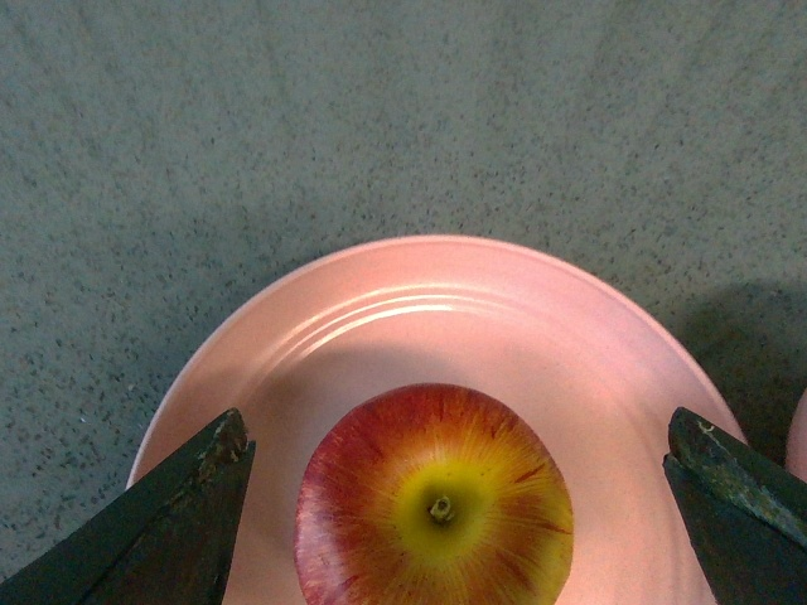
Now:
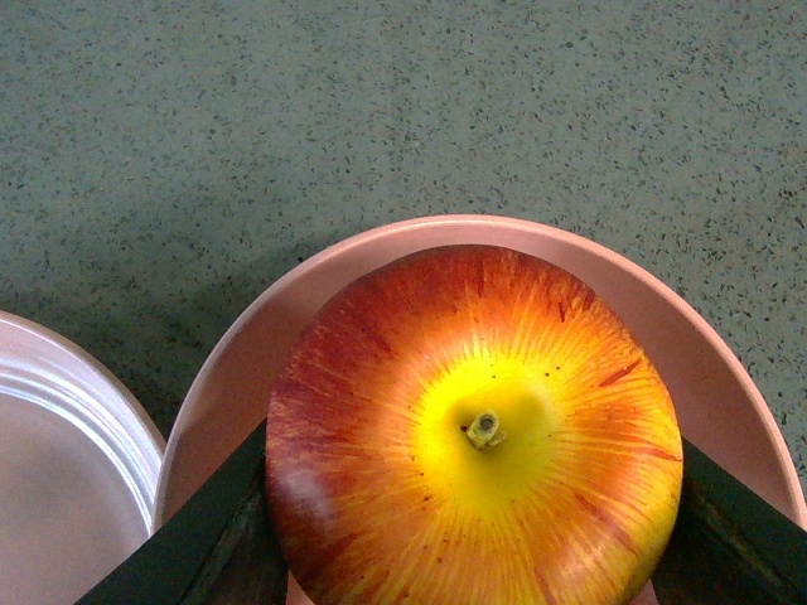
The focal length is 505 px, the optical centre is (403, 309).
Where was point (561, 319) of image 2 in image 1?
moved
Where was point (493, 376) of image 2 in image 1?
moved
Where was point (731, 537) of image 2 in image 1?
on the gripper
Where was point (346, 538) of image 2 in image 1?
moved
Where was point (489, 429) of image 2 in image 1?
moved
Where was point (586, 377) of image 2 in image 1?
moved
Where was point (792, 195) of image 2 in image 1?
out of view
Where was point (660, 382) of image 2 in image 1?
moved
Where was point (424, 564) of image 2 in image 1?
moved
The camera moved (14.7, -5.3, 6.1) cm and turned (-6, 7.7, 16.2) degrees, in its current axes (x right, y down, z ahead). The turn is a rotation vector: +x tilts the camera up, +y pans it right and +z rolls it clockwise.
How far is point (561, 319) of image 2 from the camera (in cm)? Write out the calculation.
In image 1: it moved, so can't triangulate
Depth ≈ 7.7 cm
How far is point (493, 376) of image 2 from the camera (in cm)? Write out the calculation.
In image 1: it moved, so can't triangulate
Depth ≈ 7.5 cm
